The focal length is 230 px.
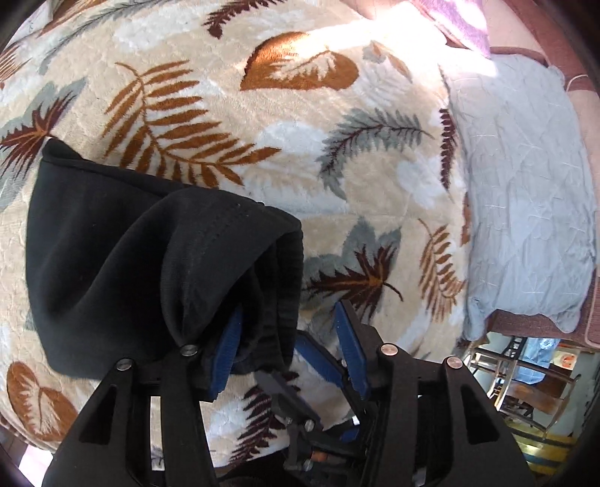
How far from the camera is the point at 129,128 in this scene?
144mm

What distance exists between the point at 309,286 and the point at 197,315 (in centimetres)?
13.3

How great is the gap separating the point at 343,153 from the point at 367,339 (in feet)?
0.65

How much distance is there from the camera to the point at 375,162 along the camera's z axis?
0.796 ft

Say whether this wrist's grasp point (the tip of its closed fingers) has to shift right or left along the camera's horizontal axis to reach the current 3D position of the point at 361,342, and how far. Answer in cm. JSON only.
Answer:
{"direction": "right", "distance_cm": 2.9}

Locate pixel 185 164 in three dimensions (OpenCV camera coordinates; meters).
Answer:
(-0.084, -0.066, 0.166)

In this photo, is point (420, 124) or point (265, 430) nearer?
point (265, 430)

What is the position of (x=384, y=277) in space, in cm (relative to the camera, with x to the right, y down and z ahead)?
(10.9, 3.7, 24.5)

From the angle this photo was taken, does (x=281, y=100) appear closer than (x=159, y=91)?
No

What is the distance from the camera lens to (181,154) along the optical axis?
0.540 feet

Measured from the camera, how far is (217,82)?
0.566ft

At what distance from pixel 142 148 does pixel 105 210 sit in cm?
6.0

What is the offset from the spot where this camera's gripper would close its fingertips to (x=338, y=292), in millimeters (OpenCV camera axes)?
(49, 12, 90)

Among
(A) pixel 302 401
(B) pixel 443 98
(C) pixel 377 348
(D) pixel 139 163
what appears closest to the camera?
(C) pixel 377 348

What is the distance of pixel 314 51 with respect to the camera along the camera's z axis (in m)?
0.21

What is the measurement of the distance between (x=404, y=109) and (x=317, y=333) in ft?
1.07

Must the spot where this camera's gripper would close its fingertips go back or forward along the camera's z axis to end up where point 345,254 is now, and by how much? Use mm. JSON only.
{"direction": "forward", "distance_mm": 95}

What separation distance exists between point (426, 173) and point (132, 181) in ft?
1.16

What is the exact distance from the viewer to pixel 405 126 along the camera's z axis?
26.5 cm

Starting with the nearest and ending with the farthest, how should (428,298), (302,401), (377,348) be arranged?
(377,348) < (302,401) < (428,298)

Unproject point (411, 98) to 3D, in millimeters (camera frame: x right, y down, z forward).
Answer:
(197, -236, 277)

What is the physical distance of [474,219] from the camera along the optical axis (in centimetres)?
33.0

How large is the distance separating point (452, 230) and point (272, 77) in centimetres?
34.4

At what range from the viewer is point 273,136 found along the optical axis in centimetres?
19.6

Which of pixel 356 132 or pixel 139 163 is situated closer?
pixel 139 163

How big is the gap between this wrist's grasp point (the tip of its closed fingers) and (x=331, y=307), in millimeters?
100

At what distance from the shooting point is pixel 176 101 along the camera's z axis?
0.523 feet
